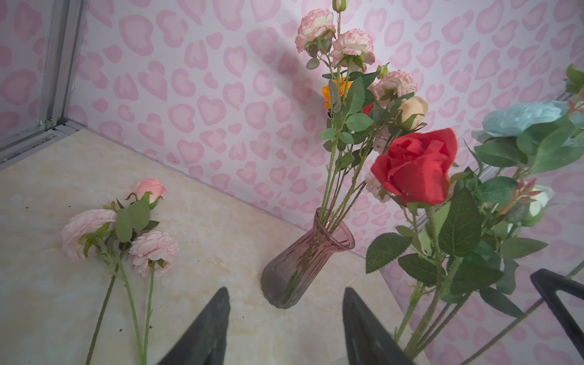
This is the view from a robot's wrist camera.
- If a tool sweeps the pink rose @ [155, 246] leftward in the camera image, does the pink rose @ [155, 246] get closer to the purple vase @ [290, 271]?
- no
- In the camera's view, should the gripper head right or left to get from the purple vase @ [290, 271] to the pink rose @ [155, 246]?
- left
